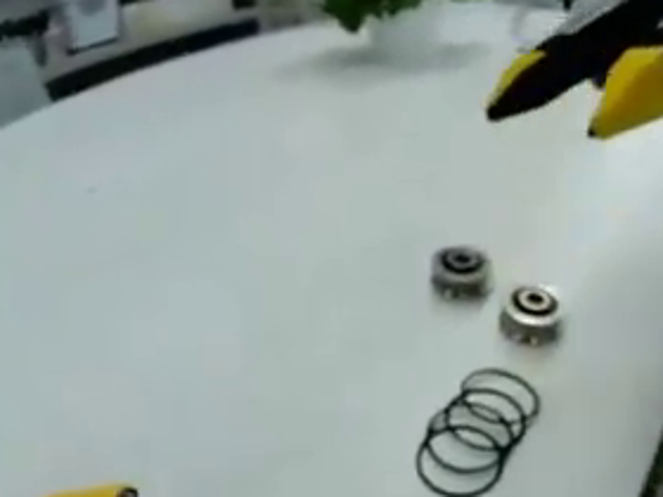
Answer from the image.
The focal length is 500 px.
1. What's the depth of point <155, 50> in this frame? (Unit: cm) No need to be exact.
About 257 cm.
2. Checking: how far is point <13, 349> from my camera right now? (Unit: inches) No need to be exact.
About 13 in.
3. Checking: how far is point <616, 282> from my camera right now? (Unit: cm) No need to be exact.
About 33 cm.
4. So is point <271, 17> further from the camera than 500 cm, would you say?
No.
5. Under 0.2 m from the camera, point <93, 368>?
No.
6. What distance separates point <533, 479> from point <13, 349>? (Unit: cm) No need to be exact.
About 36 cm.
